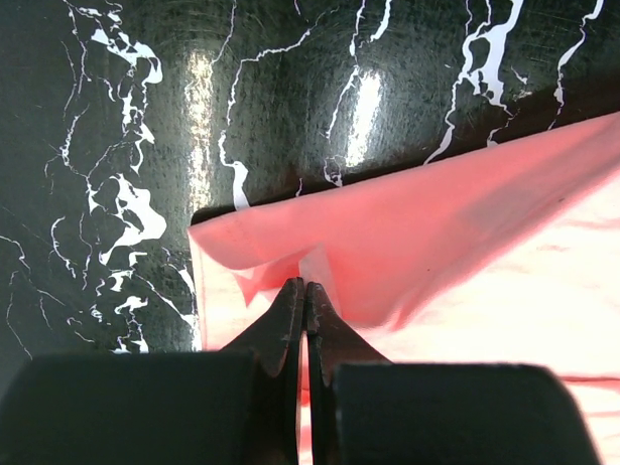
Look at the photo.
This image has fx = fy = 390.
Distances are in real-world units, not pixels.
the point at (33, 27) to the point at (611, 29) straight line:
249 mm
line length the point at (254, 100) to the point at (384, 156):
69 mm
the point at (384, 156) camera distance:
198 mm
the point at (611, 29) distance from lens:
173 mm
